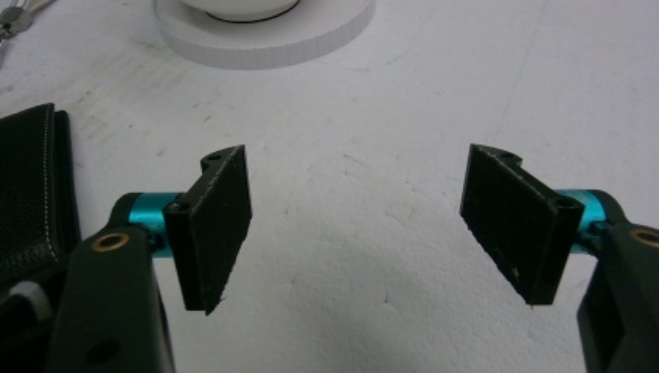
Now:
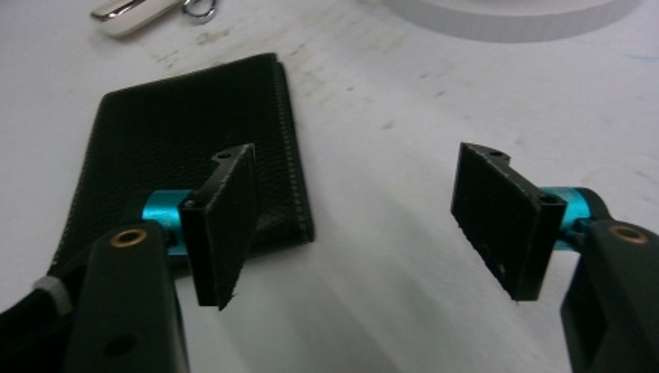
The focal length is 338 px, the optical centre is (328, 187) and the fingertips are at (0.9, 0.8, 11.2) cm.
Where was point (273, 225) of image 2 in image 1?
[24, 258]
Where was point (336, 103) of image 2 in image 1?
[116, 140]
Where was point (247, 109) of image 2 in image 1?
[13, 159]
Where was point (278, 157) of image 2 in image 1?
[36, 198]
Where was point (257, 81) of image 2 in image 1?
[29, 130]
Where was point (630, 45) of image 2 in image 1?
[352, 61]
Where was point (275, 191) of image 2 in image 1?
[29, 228]
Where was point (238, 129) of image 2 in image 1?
[6, 176]
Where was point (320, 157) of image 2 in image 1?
[96, 190]
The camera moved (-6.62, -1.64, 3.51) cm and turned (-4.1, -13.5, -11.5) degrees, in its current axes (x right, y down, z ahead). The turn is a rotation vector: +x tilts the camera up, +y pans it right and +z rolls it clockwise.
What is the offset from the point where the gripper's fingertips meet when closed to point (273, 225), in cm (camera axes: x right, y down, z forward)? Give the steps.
In image 1: (24, 258)
Lens distortion: small
With the camera's turn undone = (24, 258) rotated by (4.1, 13.5, 11.5) degrees = (141, 179)
Disparity in x = 141 - 273 = -132 px
Pixels from centre = 141 - 328 = -187 px
Depth = (focal length · move right - pixels from centre · move ahead) / disparity = (338 · (-6.62) - (-187) · 3.51) / (-132) = (-2237.56 - (-656.37)) / (-132) = -1581.19 / (-132) = 12.0 cm
Right of the camera = (x - centre x) · depth / focal length = (273 - 328) · 12.0 / 338 = -2.0 cm
Down from the camera = (y - centre y) · depth / focal length = (225 - 187) · 12.0 / 338 = 1.3 cm
Offset = (right, down, depth) - fingertips = (-2.0, 1.3, 12.0) - (0.9, 0.8, 11.2) = (-2.9, 0.5, 0.8) cm
Between the fingers? maybe
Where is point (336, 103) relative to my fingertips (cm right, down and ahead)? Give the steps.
In image 1: (116, 140)
Lens distortion: small
With the camera's turn undone = (116, 140) rotated by (4.1, 13.5, 11.5) degrees = (226, 91)
Disparity in x = 226 - 336 = -110 px
Pixels from centre = 226 - 328 = -102 px
Depth = (focal length · move right - pixels from centre · move ahead) / disparity = (338 · (-6.62) - (-102) · 3.51) / (-110) = (-2237.56 - (-358.02)) / (-110) = -1879.54 / (-110) = 17.1 cm
Right of the camera = (x - centre x) · depth / focal length = (336 - 328) · 17.1 / 338 = 0.4 cm
Down from the camera = (y - centre y) · depth / focal length = (103 - 187) · 17.1 / 338 = -4.2 cm
Offset = (right, down, depth) - fingertips = (0.4, -4.2, 17.1) - (0.9, 0.8, 11.2) = (-0.5, -5.0, 5.9) cm
Between the fingers? no
